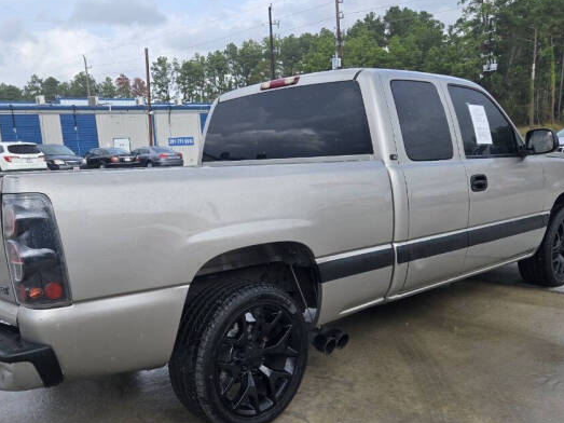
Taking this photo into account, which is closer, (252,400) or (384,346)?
(252,400)

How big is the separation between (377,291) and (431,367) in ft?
2.03

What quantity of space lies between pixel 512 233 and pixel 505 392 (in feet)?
4.96

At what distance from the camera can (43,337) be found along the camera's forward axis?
1.79 meters

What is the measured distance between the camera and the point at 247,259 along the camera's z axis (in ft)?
8.32

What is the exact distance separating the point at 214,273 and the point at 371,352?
147 cm

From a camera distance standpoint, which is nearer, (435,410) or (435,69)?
(435,410)

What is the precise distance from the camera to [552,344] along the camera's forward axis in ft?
11.5

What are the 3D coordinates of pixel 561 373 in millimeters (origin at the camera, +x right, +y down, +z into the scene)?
(1660, 972, 3066)

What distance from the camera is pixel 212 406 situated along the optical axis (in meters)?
2.23

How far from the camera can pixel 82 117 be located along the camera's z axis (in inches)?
1428

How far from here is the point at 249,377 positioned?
95.6 inches

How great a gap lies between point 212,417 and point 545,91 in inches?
2837

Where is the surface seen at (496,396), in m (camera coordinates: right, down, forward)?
(1.18, 1.02, 2.80)

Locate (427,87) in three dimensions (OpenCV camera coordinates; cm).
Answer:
(100, -85, 352)

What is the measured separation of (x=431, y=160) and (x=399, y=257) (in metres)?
0.72

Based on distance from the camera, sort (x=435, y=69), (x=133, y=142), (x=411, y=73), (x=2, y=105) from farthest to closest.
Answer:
(x=435, y=69), (x=133, y=142), (x=2, y=105), (x=411, y=73)

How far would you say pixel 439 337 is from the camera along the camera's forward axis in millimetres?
3678

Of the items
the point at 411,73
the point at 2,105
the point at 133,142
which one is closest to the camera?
the point at 411,73

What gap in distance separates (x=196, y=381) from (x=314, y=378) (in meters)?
1.07

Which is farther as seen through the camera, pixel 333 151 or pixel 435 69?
pixel 435 69

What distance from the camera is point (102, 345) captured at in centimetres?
193

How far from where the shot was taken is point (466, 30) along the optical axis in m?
62.0
